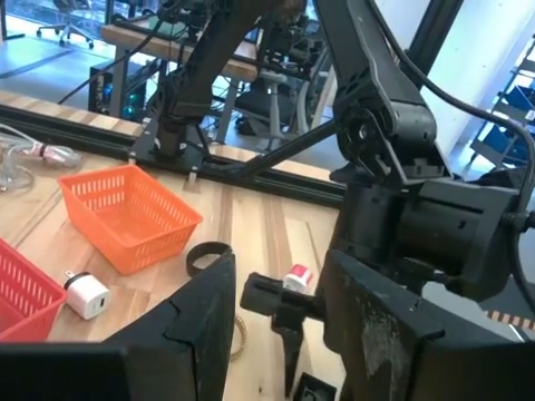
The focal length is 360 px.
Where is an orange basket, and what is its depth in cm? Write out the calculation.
Location: (129, 214)
Edges: (91, 243), (155, 181)
Size in pixels = √((155 - 91)² + (243 - 181)²) = 89 px
Real size ≈ 11.8 cm
Distance from the camera = focal length × real size / size in pixels = 360 × 11.8 / 89 = 47.7 cm
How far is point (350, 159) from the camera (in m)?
0.289
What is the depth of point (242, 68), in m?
2.011
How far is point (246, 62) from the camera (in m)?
2.096
